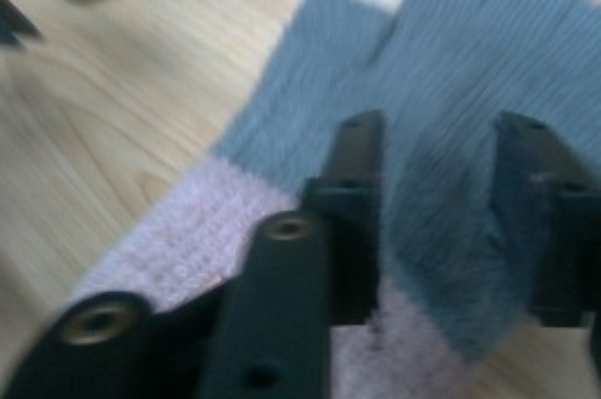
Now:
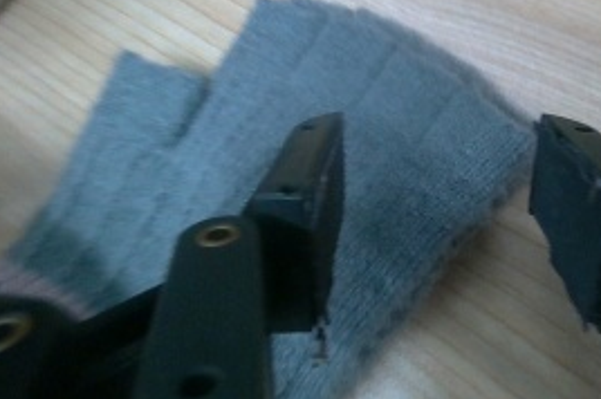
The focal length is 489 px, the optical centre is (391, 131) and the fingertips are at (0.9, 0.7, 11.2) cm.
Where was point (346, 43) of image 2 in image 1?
out of view
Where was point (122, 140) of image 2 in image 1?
[317, 61]
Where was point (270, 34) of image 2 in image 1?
out of view
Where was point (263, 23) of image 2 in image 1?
out of view
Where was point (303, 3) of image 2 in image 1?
out of view
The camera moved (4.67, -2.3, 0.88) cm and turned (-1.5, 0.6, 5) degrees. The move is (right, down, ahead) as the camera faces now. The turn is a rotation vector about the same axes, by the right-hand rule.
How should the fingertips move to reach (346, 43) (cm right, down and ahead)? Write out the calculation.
Match in image 1: out of view, so can't triangulate
Depth ~ 13.2 cm
Right of the camera = (x - centre x) * depth / focal length = (346 - 391) * 13.2 / 489 = -1.2 cm
Down from the camera = (y - centre y) * depth / focal length = (43 - 131) * 13.2 / 489 = -2.4 cm
Offset = (right, down, depth) - fingertips = (-1.2, -2.4, 13.2) - (0.9, 0.7, 11.2) = (-2.1, -3.1, 2.0) cm
Would the fingertips close on that exact spot? no
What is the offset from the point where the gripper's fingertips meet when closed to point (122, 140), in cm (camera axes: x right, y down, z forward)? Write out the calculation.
Match in image 1: (317, 61)
Lens distortion: small
Without the rotation = (317, 61) rotated by (1.5, -0.6, -5) degrees = (305, 55)
Disparity in x = 305 - 122 = 183 px
Pixels from centre = 305 - 391 = -86 px
Depth = (focal length * move right - pixels from centre * move ahead) / disparity = (489 * 4.67 - (-86) * 0.88) / 183 = (2283.63 - (-75.68)) / 183 = 2359.31 / 183 = 12.9 cm
Right of the camera = (x - centre x) * depth / focal length = (122 - 391) * 12.9 / 489 = -7.1 cm
Down from the camera = (y - centre y) * depth / focal length = (140 - 131) * 12.9 / 489 = 0.2 cm
Offset = (right, down, depth) - fingertips = (-7.1, 0.2, 12.9) - (0.9, 0.7, 11.2) = (-8.0, -0.5, 1.7) cm
Would the fingertips close on that exact spot? no
